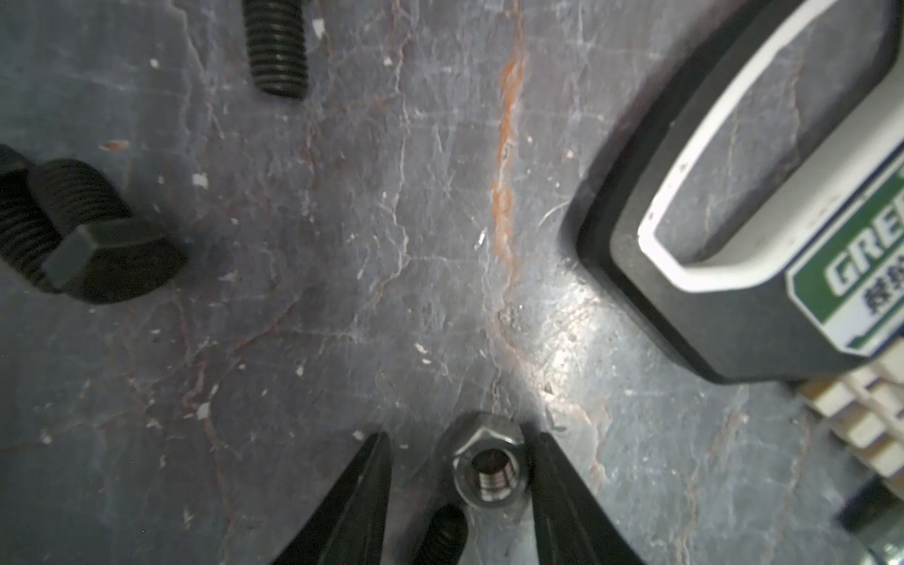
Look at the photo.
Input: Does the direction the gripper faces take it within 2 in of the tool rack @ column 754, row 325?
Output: No.
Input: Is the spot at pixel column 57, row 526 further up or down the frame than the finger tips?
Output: Down.
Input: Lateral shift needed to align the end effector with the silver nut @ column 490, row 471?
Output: Right: 1 cm.
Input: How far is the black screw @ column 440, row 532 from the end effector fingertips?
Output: About 2 cm.
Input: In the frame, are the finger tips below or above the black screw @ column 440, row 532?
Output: Above.
